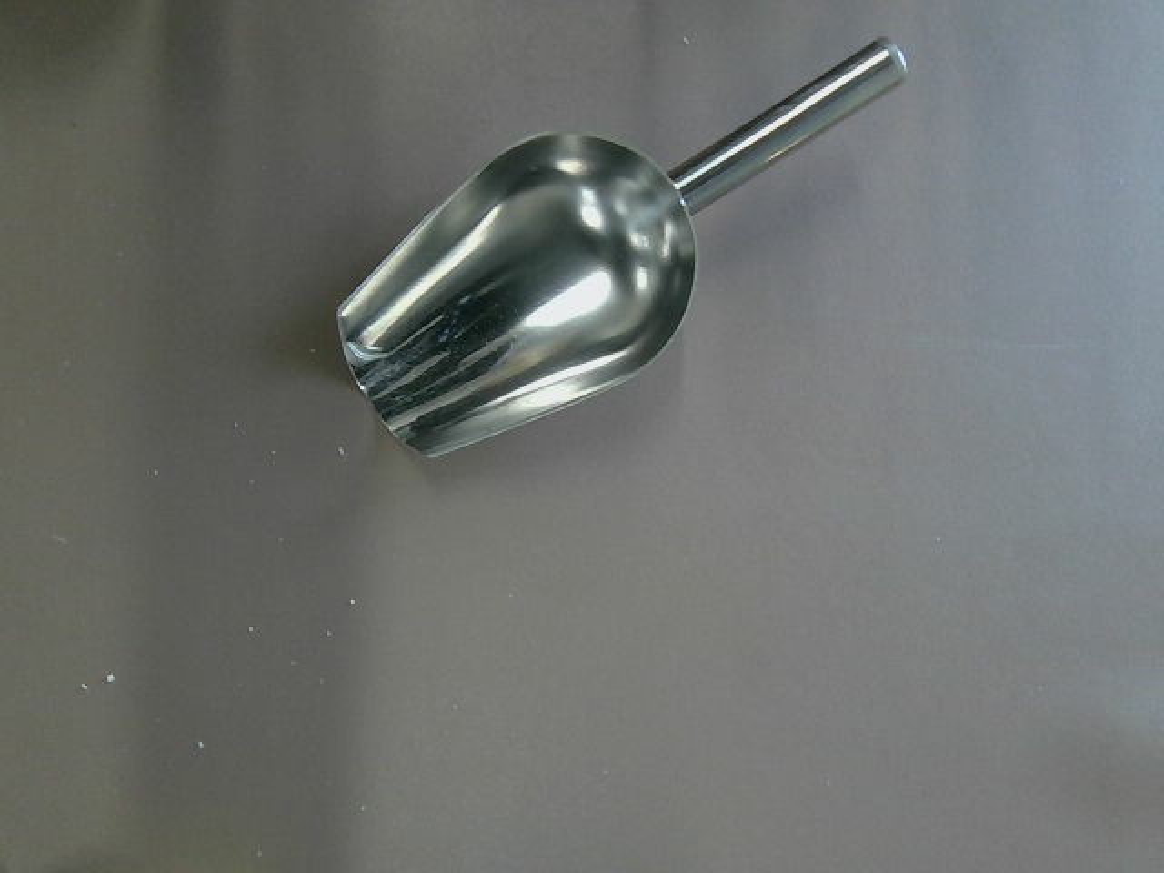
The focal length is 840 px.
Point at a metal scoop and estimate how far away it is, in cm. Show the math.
Location: (530, 293)
Endpoints: (551, 135), (691, 293)
Apparent span = √((691 − 551)² + (293 − 135)²) = 211 px
Actual span ≈ 7.9 cm
Depth = focal length × actual span / apparent span = 840 × 7.9 / 211 = 31.5 cm
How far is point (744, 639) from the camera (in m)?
0.36
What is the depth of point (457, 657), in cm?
35.3
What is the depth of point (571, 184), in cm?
32.1
